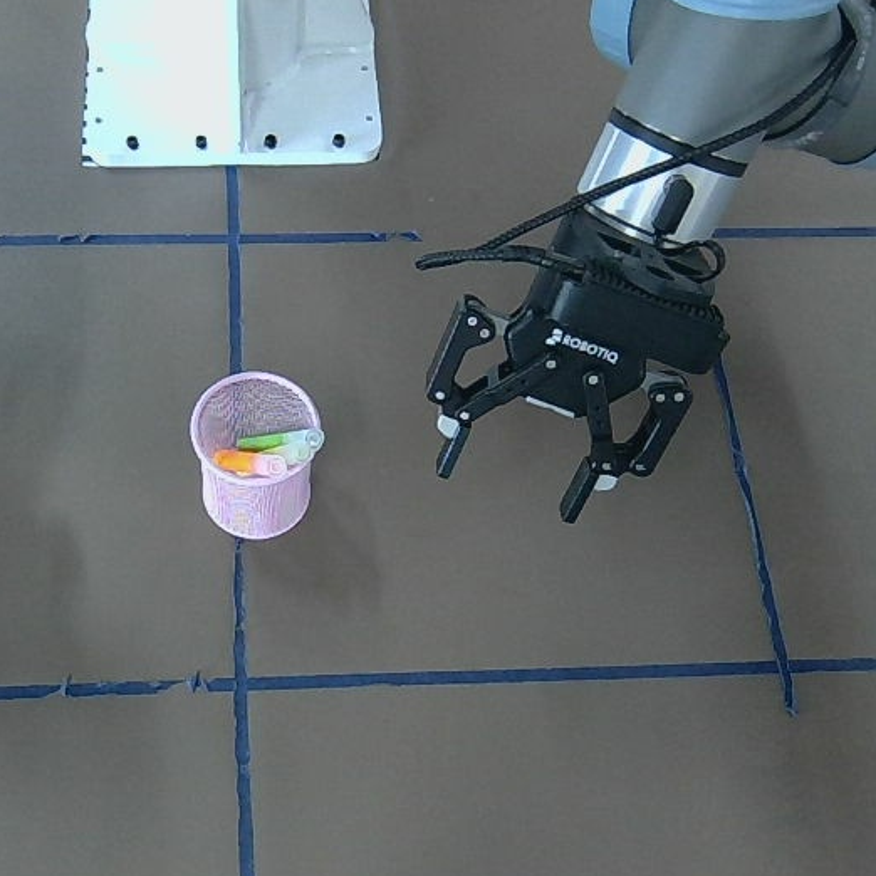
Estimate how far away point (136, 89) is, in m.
1.041
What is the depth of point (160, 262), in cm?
97.7
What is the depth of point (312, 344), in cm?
95.7
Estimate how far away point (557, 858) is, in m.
0.791
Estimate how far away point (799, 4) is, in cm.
53.1
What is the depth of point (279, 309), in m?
0.967
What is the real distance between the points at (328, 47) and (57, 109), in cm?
25.3
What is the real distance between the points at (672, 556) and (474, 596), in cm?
15.7
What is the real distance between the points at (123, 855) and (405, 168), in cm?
63.4
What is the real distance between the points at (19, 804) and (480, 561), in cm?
37.8
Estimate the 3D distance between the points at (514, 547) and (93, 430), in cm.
34.2
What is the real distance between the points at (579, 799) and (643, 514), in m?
0.235
